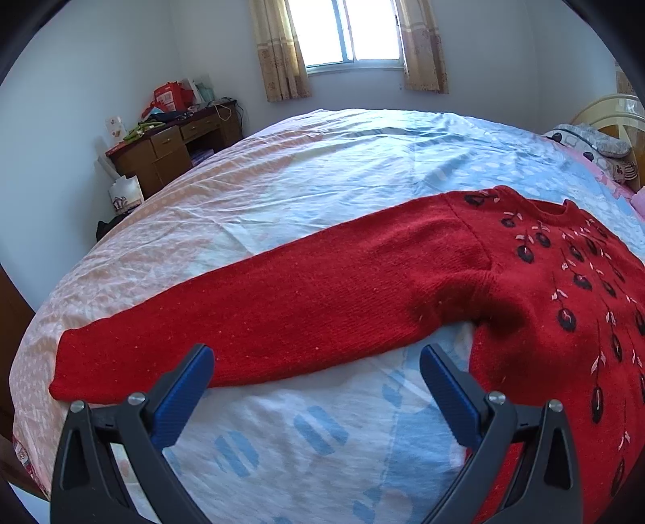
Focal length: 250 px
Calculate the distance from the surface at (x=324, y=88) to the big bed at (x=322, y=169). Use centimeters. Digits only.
189.0

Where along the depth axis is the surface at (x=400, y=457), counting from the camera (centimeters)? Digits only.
9.8

